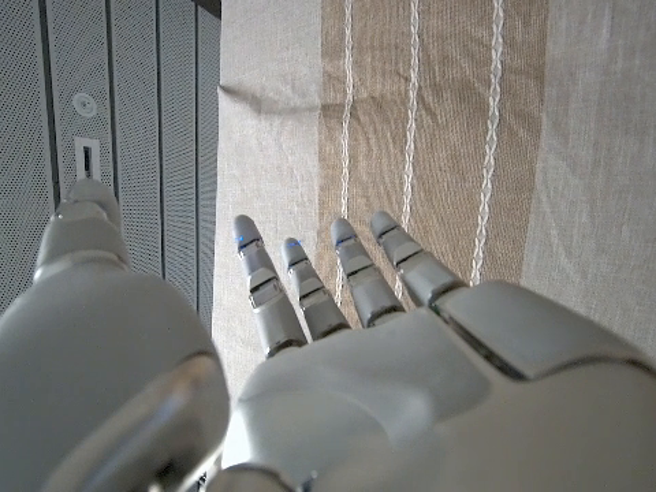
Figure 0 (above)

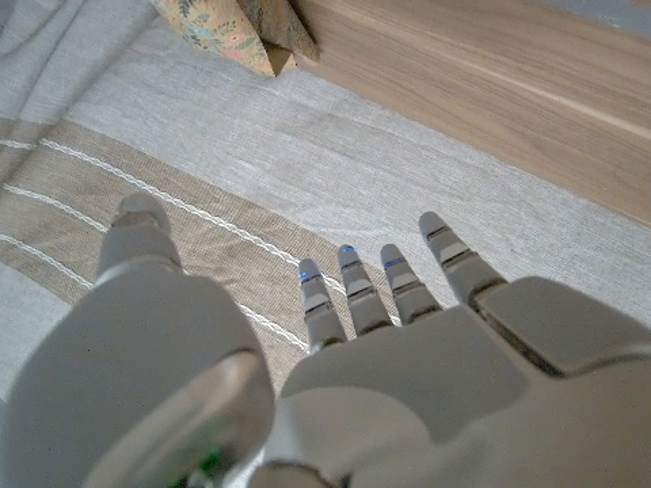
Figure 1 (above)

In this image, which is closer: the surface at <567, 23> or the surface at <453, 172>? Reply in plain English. The surface at <567, 23>, I think.
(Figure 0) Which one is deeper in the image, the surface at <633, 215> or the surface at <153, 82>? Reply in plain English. The surface at <153, 82> is further.
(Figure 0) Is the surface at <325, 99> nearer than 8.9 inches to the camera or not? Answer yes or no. No.
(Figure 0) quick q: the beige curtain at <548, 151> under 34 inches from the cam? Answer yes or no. Yes.
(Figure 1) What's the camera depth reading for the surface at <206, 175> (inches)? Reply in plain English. Estimated at 22.6 inches.
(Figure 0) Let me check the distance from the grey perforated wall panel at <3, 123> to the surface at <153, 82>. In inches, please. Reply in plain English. 21.0 inches or so.
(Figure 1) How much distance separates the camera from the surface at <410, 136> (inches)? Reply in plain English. The surface at <410, 136> sits about 19.3 inches away.
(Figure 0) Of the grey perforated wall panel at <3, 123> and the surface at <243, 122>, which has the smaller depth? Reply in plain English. The nearer one is the surface at <243, 122>.
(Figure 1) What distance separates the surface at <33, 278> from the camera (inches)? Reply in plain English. That's 26.0 inches.
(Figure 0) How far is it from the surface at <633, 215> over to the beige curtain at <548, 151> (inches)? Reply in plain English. Roughly 4.5 inches.
